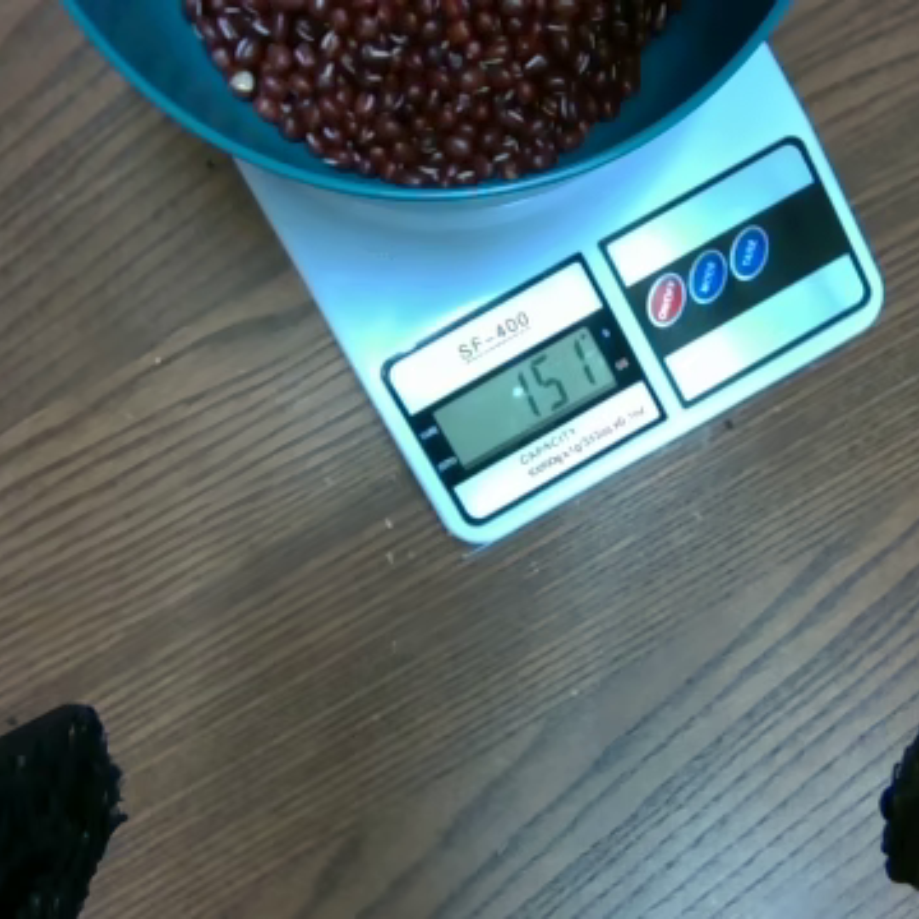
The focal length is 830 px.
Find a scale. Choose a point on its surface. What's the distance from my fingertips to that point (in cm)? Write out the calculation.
Where the fingertips would meet: at (513, 756), depth ≈ 9.5 cm
Scale: at (565, 317), depth ≈ 24.2 cm
Ahead = object depth - fingertip depth = 24.2 - 9.5 = 14.7 cm
Right of the fingertips ≈ 1.4 cm
Down from the fingertips ≈ -7.6 cm
Straight-line distance = √(ahead² + right² + down²) = √(14.7² + 1.4² + (-7.6)²) = 16.6 cm
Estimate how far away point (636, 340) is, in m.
0.24
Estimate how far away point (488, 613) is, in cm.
26.2
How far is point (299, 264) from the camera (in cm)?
23.6
